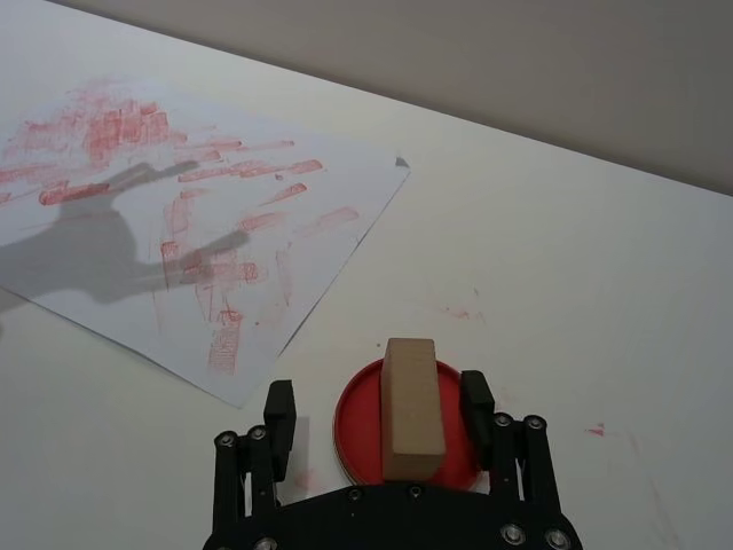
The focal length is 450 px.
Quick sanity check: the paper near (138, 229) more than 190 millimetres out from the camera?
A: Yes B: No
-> A
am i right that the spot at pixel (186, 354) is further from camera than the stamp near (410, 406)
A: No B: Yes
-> B
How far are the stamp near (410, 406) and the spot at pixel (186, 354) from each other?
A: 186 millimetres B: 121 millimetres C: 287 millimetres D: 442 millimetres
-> B
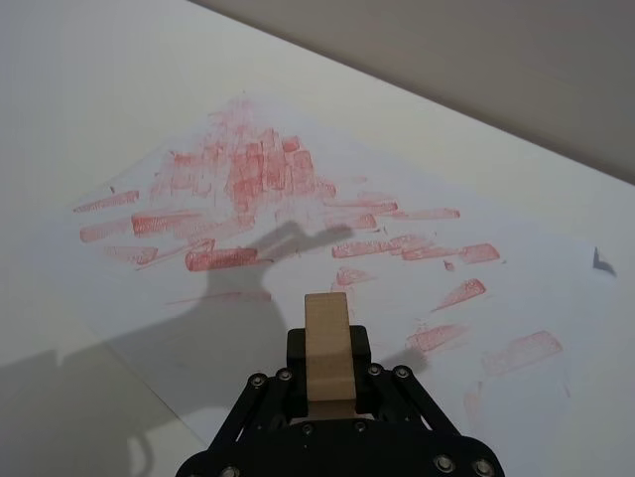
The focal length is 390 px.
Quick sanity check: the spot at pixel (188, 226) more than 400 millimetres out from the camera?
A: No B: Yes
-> A
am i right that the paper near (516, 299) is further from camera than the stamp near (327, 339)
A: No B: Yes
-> B
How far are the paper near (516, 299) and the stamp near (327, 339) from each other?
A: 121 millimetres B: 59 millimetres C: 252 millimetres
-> A
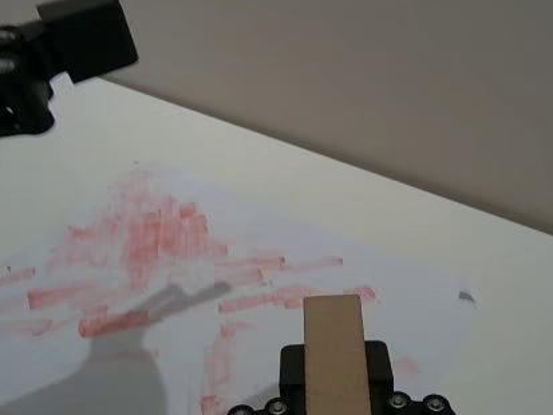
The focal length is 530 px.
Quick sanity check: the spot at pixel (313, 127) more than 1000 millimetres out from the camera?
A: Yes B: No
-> B
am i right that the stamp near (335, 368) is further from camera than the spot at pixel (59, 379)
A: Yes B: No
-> B
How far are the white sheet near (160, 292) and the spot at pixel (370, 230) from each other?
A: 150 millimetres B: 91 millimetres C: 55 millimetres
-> A
